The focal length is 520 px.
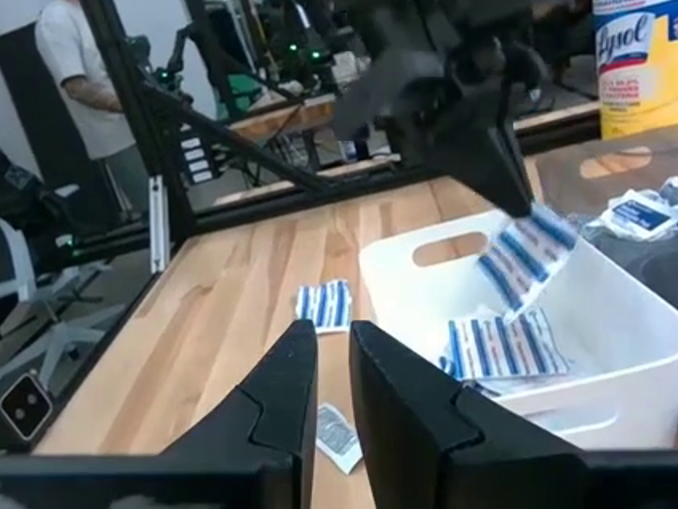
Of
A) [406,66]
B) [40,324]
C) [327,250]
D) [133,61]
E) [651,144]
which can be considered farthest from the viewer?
[40,324]

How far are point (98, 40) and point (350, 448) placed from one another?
650mm

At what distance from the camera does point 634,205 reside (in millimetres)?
428

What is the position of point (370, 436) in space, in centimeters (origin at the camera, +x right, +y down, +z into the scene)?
(0.5, 3.2, 9.1)

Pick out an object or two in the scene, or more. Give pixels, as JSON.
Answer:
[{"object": "person", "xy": [88, 63]}]

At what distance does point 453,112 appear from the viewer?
0.953 ft

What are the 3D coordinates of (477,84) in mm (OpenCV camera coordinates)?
(75, -93, 293)

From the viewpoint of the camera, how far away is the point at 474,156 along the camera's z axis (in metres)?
0.308

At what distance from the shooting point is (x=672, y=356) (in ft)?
0.815

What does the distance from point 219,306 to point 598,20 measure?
53.3 centimetres

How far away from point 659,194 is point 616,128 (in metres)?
0.253

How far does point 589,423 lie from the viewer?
0.771ft

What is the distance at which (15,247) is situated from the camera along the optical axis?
1.901m

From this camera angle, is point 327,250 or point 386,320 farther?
point 327,250

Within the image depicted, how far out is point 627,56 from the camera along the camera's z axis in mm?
600

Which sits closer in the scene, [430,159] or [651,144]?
[430,159]

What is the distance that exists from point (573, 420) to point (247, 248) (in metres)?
0.524

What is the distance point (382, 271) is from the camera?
1.312 ft
